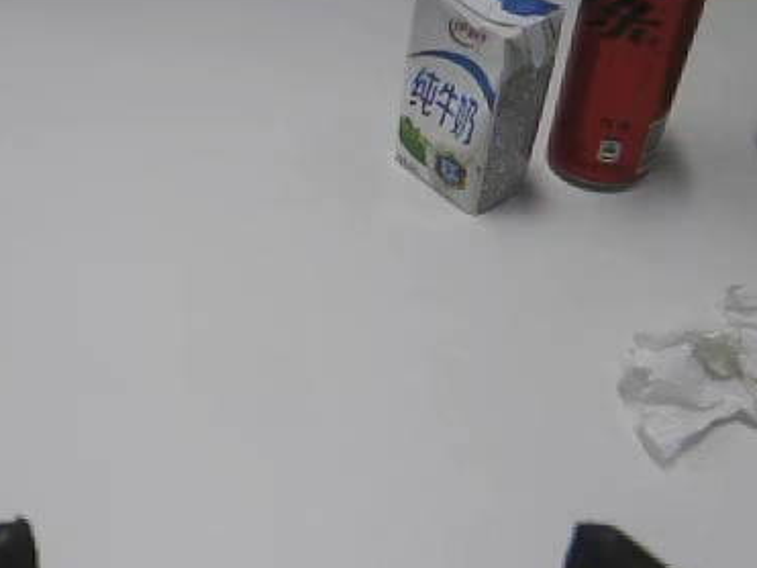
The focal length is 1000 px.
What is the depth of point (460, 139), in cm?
50.0
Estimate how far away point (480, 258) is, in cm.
49.9
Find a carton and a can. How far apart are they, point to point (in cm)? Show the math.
Carton: at (474, 84), depth ≈ 48.1 cm
Can: at (635, 29), depth ≈ 46.5 cm
Difference across the image ≈ 7.4 cm
Depth difference = 48.1 - 46.5 = 1.6 cm
Straight-line distance = √(difference across the image² + depth difference²) = √(7.4² + 1.6²) = 7.6 cm
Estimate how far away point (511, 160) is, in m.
0.51
